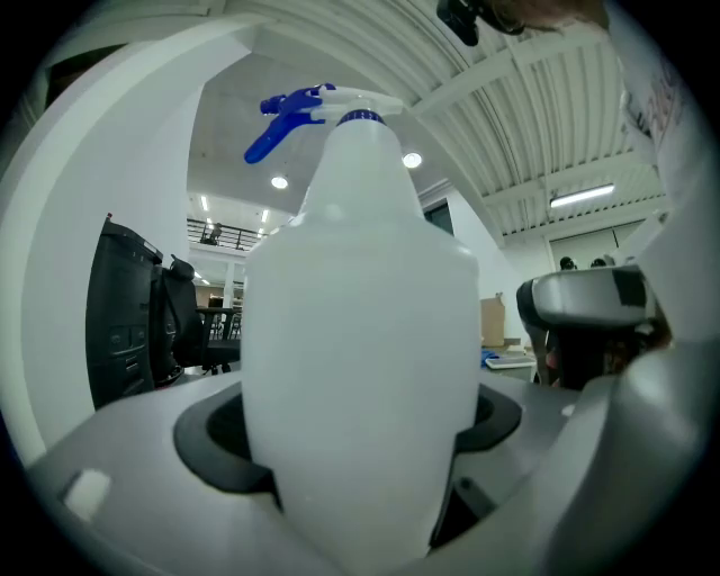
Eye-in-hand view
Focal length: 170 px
Query: Which object has the greater depth, the spot at x=415, y=134 or the spot at x=509, y=242?
(a) the spot at x=415, y=134
(b) the spot at x=509, y=242
Result: (b)
Query: Is the spot at x=442, y=183 in front of the spot at x=513, y=342, as seen from the camera?
(a) Yes
(b) No
Result: (b)
Query: In this picture, how far from the camera is the spot at x=492, y=258?
(a) 7.35m
(b) 1.64m
(c) 3.48m
Result: (c)
Query: Give me the difference in range between the spot at x=219, y=197 and the spot at x=514, y=334, the first being farther.
(a) 0.93m
(b) 0.61m
(c) 2.11m
(d) 1.40m
Result: (c)
Query: Distance, the spot at x=513, y=342 to the spot at x=219, y=197?
(a) 4.71m
(b) 10.11m
(c) 21.70m
Result: (b)
Query: Give the 3D distance separating the spot at x=442, y=183 and the spot at x=492, y=258.
(a) 1.88m
(b) 2.72m
(c) 3.94m
(d) 1.30m
Result: (b)
